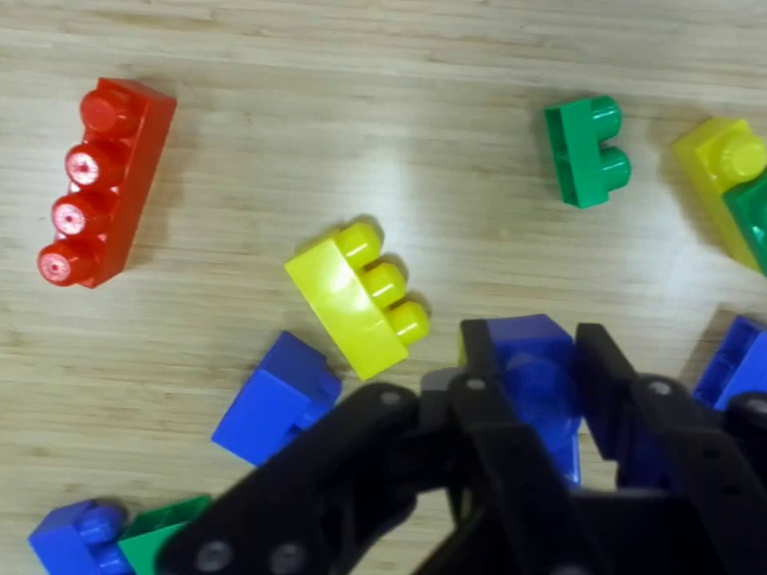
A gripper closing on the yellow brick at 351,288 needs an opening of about 6 cm.
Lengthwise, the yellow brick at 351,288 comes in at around 10 cm.
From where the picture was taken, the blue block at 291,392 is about 38 cm away.
